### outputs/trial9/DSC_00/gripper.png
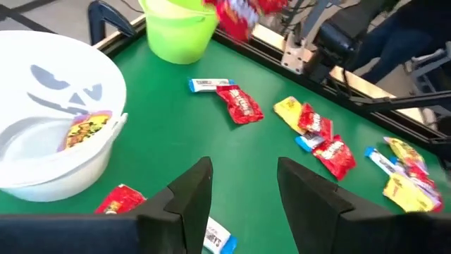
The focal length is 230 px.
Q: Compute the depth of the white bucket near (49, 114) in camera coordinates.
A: 28.2 centimetres.
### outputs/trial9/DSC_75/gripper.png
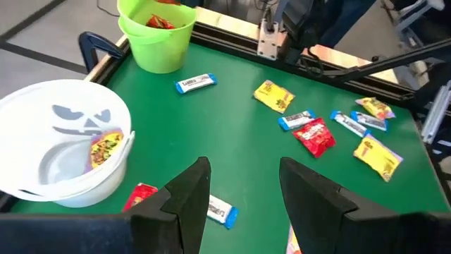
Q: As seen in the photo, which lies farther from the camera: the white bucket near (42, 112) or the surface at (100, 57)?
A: The surface at (100, 57).
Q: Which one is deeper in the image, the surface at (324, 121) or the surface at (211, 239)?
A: The surface at (324, 121).
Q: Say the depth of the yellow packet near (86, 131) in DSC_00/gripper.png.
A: 26.1 centimetres.
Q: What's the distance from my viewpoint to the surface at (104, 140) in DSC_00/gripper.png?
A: 19.0 centimetres.
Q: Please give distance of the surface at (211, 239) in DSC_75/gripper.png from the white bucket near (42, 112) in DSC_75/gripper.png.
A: 28.5 centimetres.
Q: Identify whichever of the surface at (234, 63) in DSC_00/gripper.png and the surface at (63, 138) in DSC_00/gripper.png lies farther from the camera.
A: The surface at (234, 63) in DSC_00/gripper.png.
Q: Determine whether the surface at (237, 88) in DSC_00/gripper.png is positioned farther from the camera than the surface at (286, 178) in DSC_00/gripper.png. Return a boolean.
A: True
